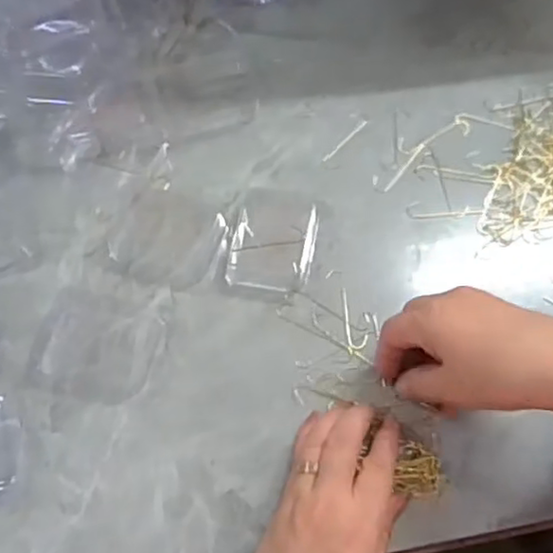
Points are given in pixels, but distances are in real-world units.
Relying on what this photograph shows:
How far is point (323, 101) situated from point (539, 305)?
9.40 inches

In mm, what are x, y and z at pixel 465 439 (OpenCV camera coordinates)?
(122, 105, 410)

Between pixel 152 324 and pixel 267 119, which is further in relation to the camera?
pixel 267 119

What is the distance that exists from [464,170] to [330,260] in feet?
0.45

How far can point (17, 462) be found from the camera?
0.41 metres

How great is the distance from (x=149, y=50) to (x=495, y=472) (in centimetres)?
44.2

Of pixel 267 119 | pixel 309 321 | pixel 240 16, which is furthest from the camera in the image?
pixel 240 16

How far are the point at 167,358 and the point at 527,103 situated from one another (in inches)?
14.44

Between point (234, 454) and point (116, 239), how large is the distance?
0.18 meters

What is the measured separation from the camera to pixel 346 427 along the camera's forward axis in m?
0.38

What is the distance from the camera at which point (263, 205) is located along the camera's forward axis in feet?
1.64

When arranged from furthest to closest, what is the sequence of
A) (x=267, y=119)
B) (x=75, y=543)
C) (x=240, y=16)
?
1. (x=240, y=16)
2. (x=267, y=119)
3. (x=75, y=543)

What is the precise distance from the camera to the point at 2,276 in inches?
18.64

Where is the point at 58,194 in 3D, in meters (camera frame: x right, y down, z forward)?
(-0.167, -0.062, 0.504)

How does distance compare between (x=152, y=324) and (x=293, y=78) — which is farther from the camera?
(x=293, y=78)

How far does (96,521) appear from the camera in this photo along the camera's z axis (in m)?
0.39

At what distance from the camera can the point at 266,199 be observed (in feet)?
1.65

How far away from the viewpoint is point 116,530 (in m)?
0.39

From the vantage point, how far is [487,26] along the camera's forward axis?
0.59m

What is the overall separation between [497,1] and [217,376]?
1.403 ft

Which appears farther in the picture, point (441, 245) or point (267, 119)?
point (267, 119)

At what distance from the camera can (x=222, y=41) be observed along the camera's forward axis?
580 mm

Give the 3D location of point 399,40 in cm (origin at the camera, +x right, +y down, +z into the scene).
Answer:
(10.9, -20.9, 58.4)
